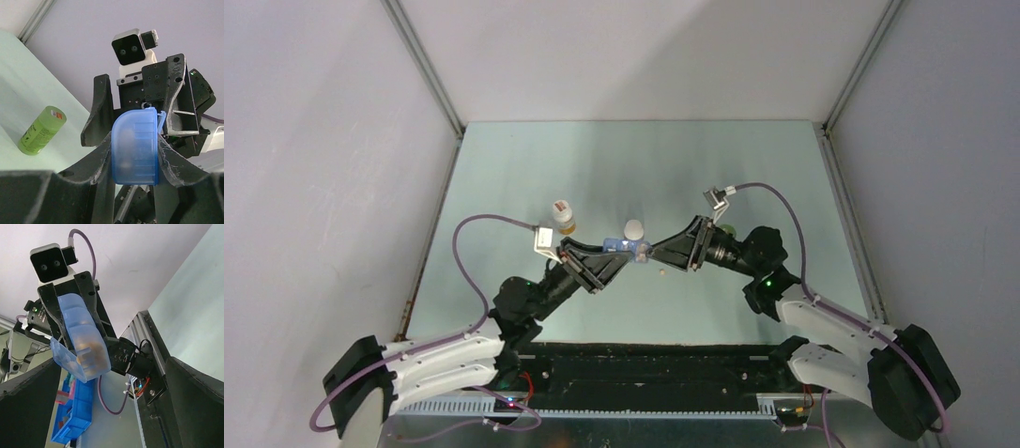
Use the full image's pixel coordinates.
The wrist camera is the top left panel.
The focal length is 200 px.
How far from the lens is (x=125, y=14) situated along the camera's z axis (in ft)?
2.462

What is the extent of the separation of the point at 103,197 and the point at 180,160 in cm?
3.9

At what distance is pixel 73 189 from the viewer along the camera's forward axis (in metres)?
0.045

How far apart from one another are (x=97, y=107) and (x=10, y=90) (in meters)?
0.415

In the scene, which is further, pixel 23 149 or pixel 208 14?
pixel 208 14

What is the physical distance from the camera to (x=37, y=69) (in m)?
0.761

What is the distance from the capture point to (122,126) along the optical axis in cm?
10.7

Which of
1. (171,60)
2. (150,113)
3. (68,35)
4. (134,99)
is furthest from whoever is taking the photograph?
(68,35)

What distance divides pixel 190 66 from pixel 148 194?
46.7 cm

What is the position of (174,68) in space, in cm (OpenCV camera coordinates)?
(7.5, -5.2, 23.4)

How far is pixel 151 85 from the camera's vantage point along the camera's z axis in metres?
0.260

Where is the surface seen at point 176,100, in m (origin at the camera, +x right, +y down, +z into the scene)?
(0.075, -0.013, 0.226)

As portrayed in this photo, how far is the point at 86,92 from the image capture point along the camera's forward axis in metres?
0.860

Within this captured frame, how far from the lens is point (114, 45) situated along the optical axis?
0.286 meters

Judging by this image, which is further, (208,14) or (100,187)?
(208,14)

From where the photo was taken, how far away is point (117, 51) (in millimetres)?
290

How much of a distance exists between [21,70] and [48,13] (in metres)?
0.321
